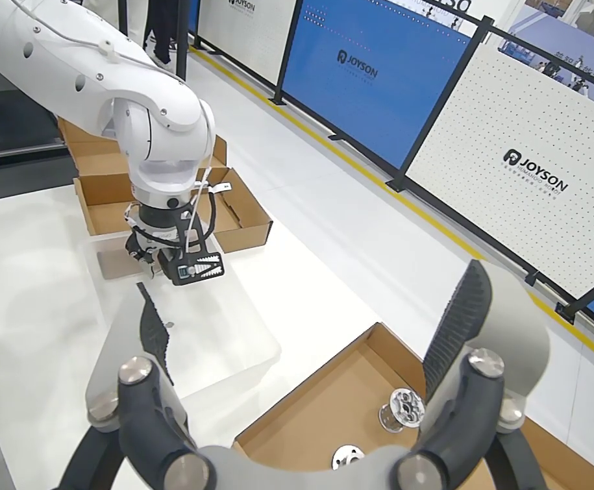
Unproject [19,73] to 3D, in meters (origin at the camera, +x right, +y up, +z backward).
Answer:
(-0.264, 0.162, -0.296)

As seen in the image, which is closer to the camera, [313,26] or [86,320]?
[86,320]

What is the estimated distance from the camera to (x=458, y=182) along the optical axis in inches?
73.85

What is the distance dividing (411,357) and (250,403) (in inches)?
10.47

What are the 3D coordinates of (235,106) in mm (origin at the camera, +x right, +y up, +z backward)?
(-506, 1095, -2581)

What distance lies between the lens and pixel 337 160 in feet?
7.62

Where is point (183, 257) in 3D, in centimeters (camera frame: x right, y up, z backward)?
(-15.4, -2.1, -43.5)

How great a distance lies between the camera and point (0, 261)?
51.8 centimetres

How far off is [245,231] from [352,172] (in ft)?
5.73

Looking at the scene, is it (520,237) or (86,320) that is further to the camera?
(520,237)

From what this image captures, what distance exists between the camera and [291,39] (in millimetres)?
2468

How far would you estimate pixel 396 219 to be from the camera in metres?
1.97

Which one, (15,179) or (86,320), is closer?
(86,320)

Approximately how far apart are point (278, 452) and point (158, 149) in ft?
1.34

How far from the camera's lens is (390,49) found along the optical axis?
1.96m

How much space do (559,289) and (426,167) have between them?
1.05m

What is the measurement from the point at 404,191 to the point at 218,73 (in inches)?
81.78

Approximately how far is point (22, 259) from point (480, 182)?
6.617 feet

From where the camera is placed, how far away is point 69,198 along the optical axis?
648 mm

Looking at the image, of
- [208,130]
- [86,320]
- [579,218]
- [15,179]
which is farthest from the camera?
[579,218]

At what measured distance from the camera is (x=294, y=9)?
7.725 ft

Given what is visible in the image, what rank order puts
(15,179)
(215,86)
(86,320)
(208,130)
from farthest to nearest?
(215,86)
(15,179)
(86,320)
(208,130)

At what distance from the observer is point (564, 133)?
143.6 centimetres
